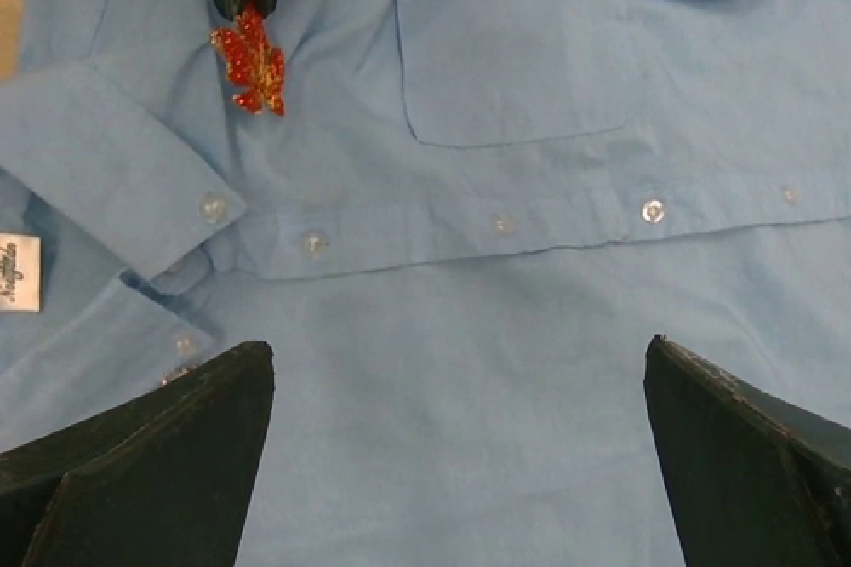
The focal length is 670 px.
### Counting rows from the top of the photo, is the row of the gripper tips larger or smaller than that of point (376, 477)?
smaller

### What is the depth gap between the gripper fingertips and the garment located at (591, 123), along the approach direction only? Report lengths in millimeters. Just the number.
201

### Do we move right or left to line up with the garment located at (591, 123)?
right

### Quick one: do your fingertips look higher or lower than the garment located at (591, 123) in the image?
lower

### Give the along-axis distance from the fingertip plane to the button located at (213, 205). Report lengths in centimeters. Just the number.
12.5

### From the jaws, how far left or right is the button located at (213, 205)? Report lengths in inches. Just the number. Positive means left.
+4.2

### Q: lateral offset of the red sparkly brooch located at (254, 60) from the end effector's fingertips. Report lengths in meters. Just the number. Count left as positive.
+0.077

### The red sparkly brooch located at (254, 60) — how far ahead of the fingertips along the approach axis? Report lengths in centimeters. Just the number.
14.0

